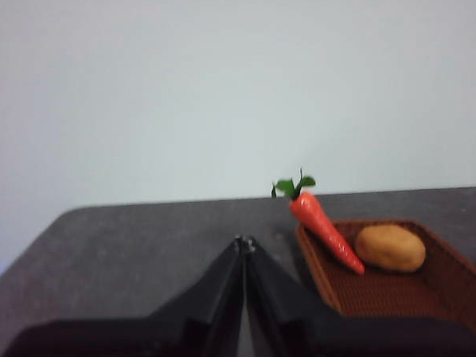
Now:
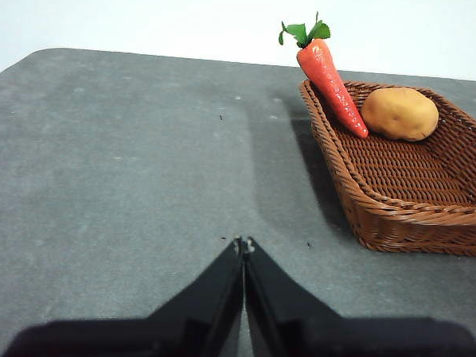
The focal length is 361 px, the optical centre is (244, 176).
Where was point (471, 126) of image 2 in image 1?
[455, 259]
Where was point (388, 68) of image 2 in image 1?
[378, 187]
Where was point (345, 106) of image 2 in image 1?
[338, 247]
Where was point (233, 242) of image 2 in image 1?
on the gripper
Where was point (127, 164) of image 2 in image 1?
hidden
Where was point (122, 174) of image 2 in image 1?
hidden
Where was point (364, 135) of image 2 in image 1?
[362, 272]
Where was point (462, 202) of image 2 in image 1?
hidden
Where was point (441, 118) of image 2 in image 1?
[428, 250]
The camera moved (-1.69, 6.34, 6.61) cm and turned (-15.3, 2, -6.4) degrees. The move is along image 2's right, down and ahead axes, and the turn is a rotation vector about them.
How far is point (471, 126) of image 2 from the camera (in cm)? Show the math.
Match in image 1: (455, 259)
Lens distortion: small
Without the rotation = (455, 259) rotated by (15.3, -2, 6.4) degrees = (427, 182)
Parallax in y = 182 - 126 = 56 px
Pixels from centre = 182 - 176 = 6 px
Depth = (focal length * move down - pixels from centre * move ahead) / parallax = (361 * 6.34 - 6 * 6.61) / 56 = (2288.74 - 39.66) / 56 = 2249.08 / 56 = 40.2 cm
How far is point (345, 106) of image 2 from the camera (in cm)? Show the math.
Match in image 1: (338, 247)
Lens distortion: small
Without the rotation = (338, 247) rotated by (15.3, -2, 6.4) degrees = (320, 159)
Parallax in y = 159 - 106 = 53 px
Pixels from centre = 159 - 176 = -17 px
Depth = (focal length * move down - pixels from centre * move ahead) / parallax = (361 * 6.34 - (-17) * 6.61) / 53 = (2288.74 - (-112.37)) / 53 = 2401.11 / 53 = 45.3 cm
